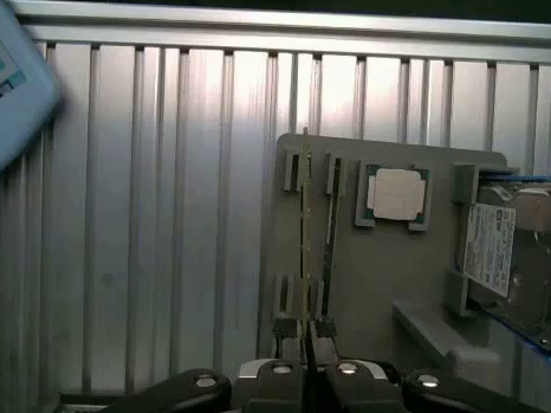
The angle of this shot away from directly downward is 4°.
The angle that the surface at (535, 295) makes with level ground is 86°.
